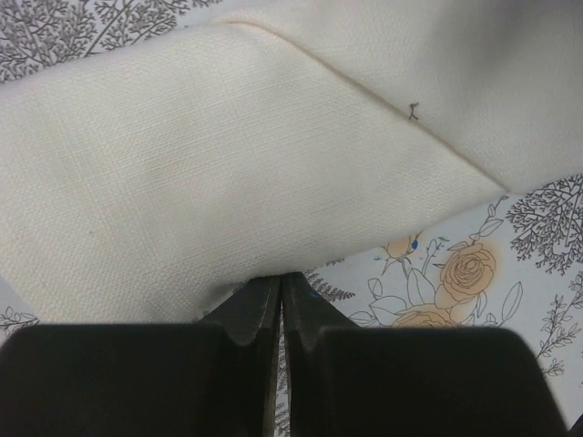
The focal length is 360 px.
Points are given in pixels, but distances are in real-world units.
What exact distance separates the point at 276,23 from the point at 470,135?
73 millimetres

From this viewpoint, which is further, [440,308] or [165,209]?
[440,308]

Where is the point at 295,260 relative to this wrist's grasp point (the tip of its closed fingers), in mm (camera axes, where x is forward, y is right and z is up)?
(-29, 5, 5)

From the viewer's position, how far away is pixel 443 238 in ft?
0.518

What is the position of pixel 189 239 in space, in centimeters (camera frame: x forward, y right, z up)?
(11.2, -3.0, -0.6)

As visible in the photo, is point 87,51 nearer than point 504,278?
Yes

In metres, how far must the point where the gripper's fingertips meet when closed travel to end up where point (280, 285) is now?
0.034

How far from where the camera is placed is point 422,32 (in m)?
0.108

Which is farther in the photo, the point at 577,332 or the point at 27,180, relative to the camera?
the point at 577,332

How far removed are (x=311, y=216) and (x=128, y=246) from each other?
2.29 inches

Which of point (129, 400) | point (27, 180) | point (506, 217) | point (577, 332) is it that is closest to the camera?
point (129, 400)

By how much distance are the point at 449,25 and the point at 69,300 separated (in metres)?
0.143

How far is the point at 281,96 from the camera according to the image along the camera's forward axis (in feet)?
0.370

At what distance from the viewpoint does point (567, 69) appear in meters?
0.114

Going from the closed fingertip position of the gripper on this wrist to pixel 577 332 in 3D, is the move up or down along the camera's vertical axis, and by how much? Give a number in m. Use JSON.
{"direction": "down", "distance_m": 0.039}

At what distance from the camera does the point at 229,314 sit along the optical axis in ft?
0.279

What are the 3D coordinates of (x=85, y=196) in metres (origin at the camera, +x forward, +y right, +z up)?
(0.108, -0.060, 0.008)

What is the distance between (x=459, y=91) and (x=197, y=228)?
0.094m

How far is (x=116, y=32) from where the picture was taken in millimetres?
123

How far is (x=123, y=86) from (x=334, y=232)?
0.269ft

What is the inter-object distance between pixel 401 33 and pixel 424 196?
53 millimetres

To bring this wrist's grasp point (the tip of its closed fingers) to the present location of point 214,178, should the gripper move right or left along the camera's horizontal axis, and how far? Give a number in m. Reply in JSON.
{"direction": "left", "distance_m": 0.021}

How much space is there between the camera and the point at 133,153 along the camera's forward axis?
10.9cm

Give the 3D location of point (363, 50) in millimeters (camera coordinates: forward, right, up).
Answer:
(109, 24, 53)

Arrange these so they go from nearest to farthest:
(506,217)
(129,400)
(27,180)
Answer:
(129,400) < (27,180) < (506,217)

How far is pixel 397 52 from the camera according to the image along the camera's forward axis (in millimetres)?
109

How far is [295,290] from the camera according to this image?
0.103 metres
